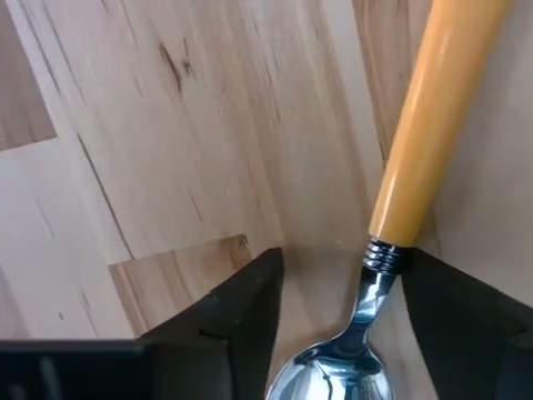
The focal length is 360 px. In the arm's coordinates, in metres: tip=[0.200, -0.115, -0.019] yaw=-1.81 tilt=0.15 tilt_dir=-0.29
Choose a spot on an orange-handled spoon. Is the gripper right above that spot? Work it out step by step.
Orange-handled spoon: at (335, 371)
Spot straight below the gripper: (345, 265)
Offset right in the image ≈ -0.003 m
Offset up in the image ≈ -0.031 m
Image right, in the arm's axes = (cos(yaw), sin(yaw)) = (cos(-1.81), sin(-1.81)) = (-0.237, -0.972)
Image up, in the arm's axes = (-sin(yaw), cos(yaw)) = (0.972, -0.237)
Move = offset right × image right + offset up × image up = -0.003 × (-0.237, -0.972) + (-0.031) × (0.972, -0.237) = (-0.029, 0.010) m
Target = tip + move = (0.200, -0.115) + (-0.029, 0.010) = (0.171, -0.105) m
Length of the move = √((-0.029)² + 0.010²) = 0.031 m
Lined up (within 0.02 m)? 0.031 ≥ 0.02, so no
